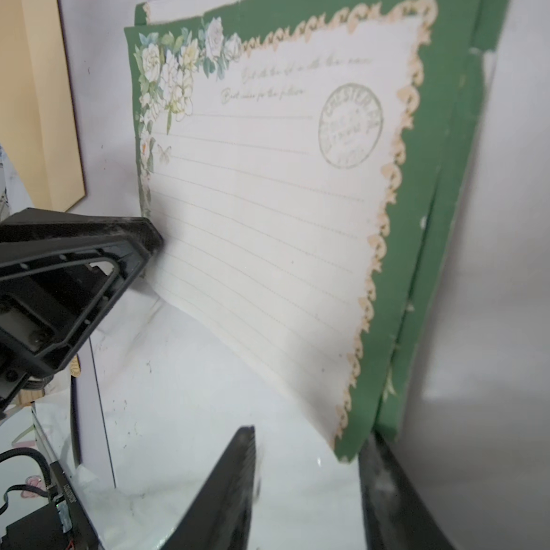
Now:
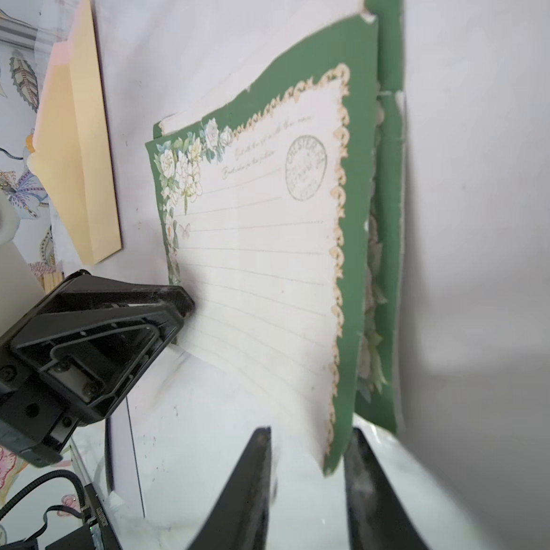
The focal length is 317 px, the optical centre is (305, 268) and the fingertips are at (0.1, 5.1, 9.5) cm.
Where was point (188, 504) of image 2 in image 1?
[163, 467]
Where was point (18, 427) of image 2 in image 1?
out of view
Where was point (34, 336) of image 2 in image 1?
out of view
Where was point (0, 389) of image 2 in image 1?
out of view
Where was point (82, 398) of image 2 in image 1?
[28, 346]
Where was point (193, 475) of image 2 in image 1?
[169, 434]
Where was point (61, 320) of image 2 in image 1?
out of view
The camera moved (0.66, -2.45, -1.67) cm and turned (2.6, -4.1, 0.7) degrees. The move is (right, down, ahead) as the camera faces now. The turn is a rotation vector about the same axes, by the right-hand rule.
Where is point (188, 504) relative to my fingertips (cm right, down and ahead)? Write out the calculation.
Match in image 1: (163, 467)
Lens distortion: small, but non-square pixels can throw off triangulation
Depth by eye ≈ 22.7 cm
Right of the camera ≈ -8.4 cm
Down from the camera ≈ 15.8 cm
From the fingertips = (right, down, depth) - fingertips = (-8.4, 15.8, 22.7) - (0.1, 5.1, 9.5) = (-8.5, 10.7, 13.2) cm
Between the fingers? no
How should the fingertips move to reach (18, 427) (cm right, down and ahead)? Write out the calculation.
Match in image 1: out of view, so can't triangulate
Depth by eye ≈ 15.9 cm
Right of the camera ≈ -14.4 cm
Down from the camera ≈ 7.5 cm
From the fingertips = (right, down, depth) - fingertips = (-14.4, 7.5, 15.9) - (0.1, 5.1, 9.5) = (-14.5, 2.4, 6.4) cm
Between the fingers? no
